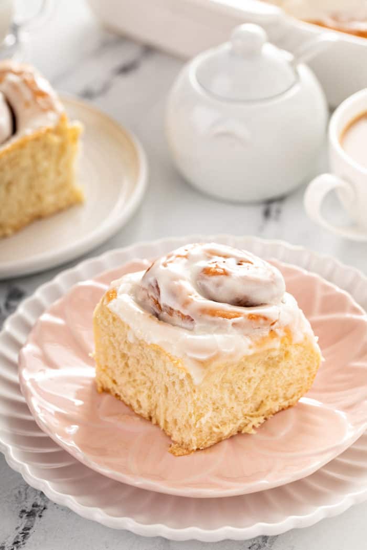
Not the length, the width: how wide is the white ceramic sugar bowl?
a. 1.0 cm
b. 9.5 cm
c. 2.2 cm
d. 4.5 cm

b.

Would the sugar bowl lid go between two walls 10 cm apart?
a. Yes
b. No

a.

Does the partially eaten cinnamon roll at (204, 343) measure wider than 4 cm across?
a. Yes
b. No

a.

